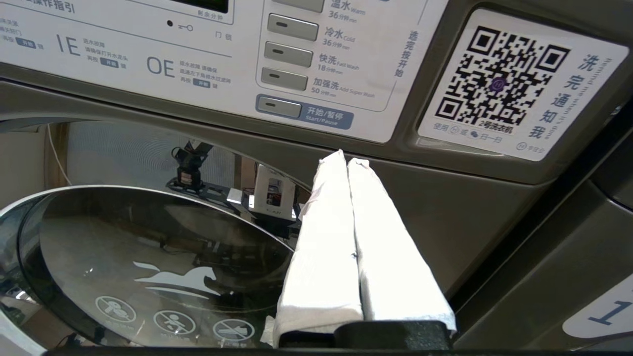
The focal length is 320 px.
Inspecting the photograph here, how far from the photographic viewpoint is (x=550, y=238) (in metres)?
0.31

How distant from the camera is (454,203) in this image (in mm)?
267

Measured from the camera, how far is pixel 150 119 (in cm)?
22.3

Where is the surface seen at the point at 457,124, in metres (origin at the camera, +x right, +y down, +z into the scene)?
(0.099, -0.041, 0.221)

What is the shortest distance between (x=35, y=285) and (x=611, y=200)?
62.5 cm

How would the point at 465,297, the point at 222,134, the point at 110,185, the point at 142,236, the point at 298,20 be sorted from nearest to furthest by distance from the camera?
the point at 298,20 < the point at 222,134 < the point at 110,185 < the point at 142,236 < the point at 465,297

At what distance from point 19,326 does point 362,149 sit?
0.52 metres

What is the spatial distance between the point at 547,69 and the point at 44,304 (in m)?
0.61

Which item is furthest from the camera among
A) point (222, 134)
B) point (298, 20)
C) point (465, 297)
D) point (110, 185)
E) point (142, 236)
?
point (465, 297)

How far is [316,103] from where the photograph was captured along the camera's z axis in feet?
0.68

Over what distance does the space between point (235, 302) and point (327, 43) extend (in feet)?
1.10

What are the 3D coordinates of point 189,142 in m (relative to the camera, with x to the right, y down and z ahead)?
(-0.095, -0.031, 0.242)

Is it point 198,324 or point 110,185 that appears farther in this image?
point 198,324

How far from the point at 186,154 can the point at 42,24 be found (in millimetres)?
111

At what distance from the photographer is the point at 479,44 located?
0.19 m

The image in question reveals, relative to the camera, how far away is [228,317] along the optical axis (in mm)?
421

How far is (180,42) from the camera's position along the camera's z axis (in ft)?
0.61

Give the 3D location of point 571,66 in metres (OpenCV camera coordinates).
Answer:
(0.157, -0.072, 0.193)

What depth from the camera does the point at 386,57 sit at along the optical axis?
0.19 metres

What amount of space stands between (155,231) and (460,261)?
12.18 inches

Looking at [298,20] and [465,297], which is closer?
[298,20]

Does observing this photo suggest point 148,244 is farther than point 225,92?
Yes

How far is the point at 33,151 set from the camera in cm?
25.6
